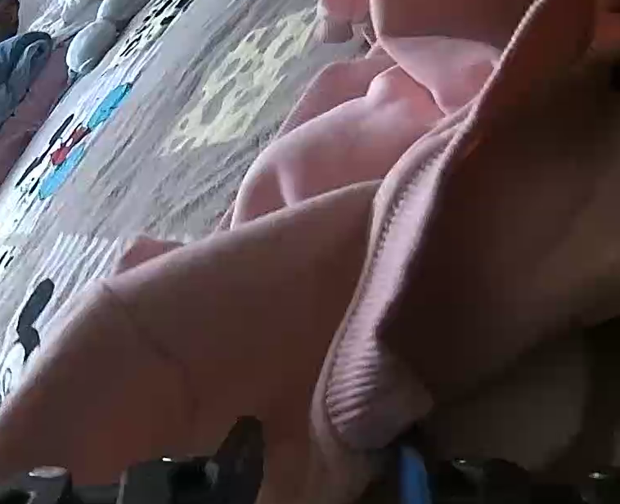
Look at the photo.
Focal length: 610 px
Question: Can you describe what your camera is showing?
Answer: A pink garment with a ribbed edge lies crumpled close to the gripper, on top of a grey bedspread printed with cartoon designs.

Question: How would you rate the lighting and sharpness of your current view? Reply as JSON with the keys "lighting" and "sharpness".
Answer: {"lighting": "dim and uneven, with dark shadows on the right", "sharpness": "somewhat soft"}

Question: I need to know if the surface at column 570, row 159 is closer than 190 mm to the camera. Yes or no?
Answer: Yes

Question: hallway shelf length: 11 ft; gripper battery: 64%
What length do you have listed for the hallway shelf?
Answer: 11 ft

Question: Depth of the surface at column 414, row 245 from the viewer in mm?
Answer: Its depth is about 118 mm.

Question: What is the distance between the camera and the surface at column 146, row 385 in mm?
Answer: It's about 141 mm away.

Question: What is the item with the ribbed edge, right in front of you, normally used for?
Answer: Wearing, to keep warm

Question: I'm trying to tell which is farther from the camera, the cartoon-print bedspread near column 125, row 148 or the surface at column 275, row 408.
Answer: Farther: the cartoon-print bedspread near column 125, row 148

